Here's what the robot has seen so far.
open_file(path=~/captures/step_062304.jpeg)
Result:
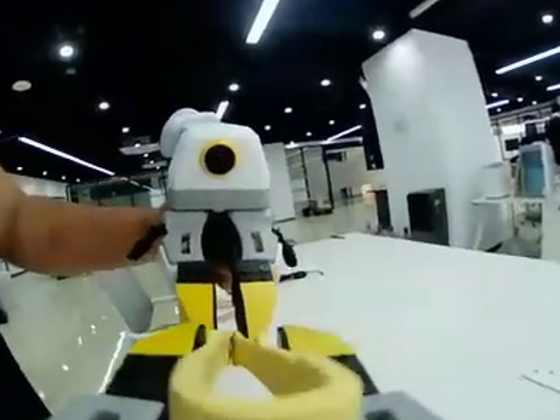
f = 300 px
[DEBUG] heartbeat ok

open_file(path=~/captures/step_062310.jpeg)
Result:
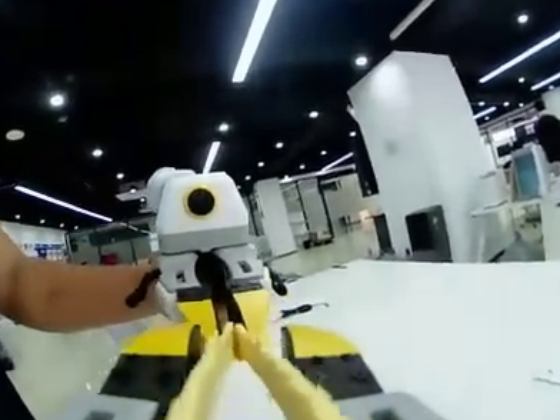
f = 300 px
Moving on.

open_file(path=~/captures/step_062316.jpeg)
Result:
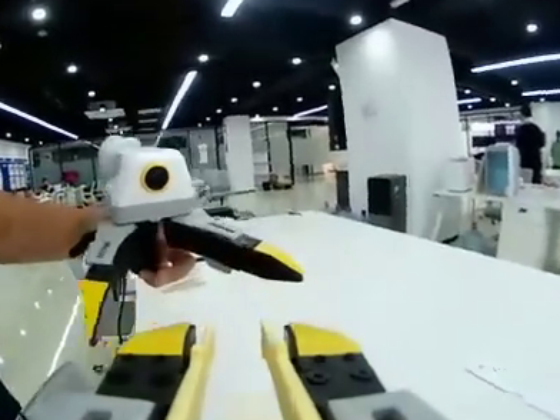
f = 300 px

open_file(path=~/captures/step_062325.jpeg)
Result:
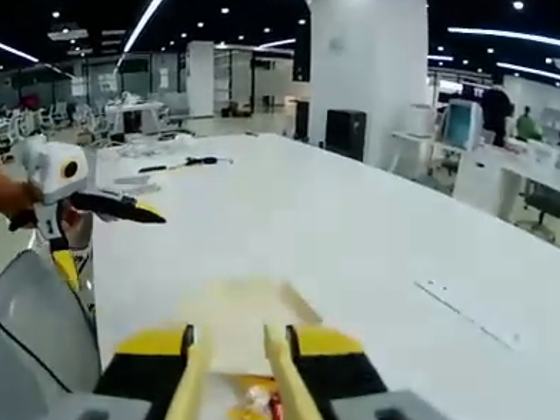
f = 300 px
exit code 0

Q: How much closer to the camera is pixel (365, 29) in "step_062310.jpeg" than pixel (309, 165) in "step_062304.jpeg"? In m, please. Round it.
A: 2.7
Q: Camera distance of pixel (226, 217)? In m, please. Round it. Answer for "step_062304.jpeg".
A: 0.2
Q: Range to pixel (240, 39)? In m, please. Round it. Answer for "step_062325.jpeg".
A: 5.4
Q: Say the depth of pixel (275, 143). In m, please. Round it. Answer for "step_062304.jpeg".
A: 5.2
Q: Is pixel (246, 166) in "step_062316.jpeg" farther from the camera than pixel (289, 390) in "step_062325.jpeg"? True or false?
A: True
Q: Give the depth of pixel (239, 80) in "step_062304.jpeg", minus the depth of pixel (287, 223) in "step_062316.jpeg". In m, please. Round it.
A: 2.0
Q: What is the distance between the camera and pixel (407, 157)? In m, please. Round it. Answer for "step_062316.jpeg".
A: 2.8
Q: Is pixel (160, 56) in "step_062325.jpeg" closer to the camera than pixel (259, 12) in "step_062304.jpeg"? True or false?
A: False
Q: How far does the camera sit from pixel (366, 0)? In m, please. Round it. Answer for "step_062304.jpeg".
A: 2.3
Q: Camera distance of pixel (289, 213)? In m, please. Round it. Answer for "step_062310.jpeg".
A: 5.8
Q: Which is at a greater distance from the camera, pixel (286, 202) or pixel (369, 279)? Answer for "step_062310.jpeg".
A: pixel (286, 202)
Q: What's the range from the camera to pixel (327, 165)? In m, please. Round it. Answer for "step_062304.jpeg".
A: 5.2
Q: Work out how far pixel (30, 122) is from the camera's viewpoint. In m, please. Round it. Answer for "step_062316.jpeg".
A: 4.4
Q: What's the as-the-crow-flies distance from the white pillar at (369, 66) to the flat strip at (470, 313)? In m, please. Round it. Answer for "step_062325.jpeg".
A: 2.8
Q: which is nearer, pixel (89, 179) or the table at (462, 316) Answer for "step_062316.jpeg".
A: table at (462, 316)
